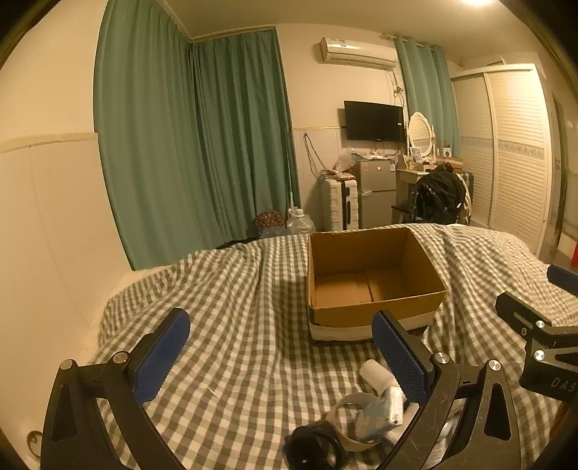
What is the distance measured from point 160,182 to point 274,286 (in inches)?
42.81

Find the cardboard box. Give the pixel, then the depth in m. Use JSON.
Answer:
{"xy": [369, 278], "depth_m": 0.456}

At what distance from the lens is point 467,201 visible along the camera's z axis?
48.09 inches

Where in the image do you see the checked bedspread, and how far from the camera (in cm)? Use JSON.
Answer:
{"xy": [231, 300], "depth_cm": 37.4}

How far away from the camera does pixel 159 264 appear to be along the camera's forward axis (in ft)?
3.547

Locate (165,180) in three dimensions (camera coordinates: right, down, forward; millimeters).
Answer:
(-710, -415, 1198)

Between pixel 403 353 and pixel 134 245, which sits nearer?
pixel 403 353

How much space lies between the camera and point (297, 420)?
8.00 inches

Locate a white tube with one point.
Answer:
(376,372)

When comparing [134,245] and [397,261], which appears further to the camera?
[134,245]

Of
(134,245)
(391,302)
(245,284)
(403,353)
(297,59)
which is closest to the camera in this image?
(403,353)

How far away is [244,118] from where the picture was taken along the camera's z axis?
6.712 feet

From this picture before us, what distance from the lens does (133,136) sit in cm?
84.3

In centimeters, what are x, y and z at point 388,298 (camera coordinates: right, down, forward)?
(21.6, 10.3, 40.1)

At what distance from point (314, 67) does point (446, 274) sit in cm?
243.4

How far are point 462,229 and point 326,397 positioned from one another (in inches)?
26.42

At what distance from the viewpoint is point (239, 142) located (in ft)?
6.982

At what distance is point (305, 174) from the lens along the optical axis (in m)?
2.243

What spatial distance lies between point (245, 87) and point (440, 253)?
2.349 metres

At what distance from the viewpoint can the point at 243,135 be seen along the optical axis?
210.0 cm
